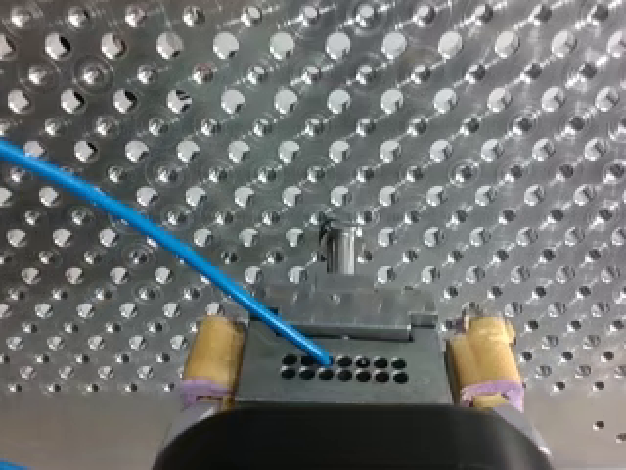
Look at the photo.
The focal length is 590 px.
Question: What distance separates the connector at (x=351, y=339) from the camera?
Answer: 16.2 cm.

Question: Given the spot at pixel (x=110, y=93) and the spot at pixel (x=57, y=271), return the one farther from the camera.
Answer: It's the spot at pixel (x=57, y=271).

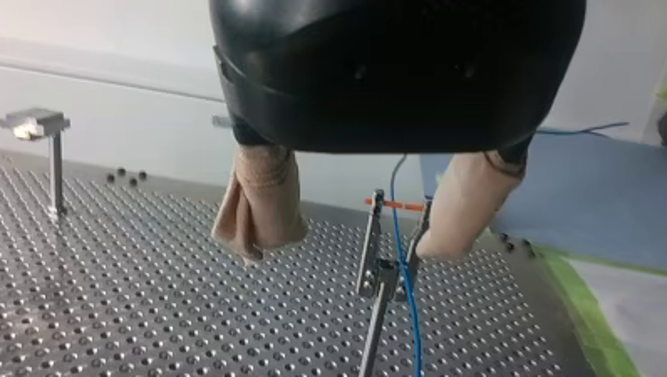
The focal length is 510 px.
Question: What distance separates the flat-topped post at (x=52, y=151) from the camera?
Answer: 53.3 cm.

Question: Given the thin clip post at (x=379, y=273) and the spot at pixel (x=532, y=302), return the one farther from the camera.
Answer: It's the spot at pixel (x=532, y=302).

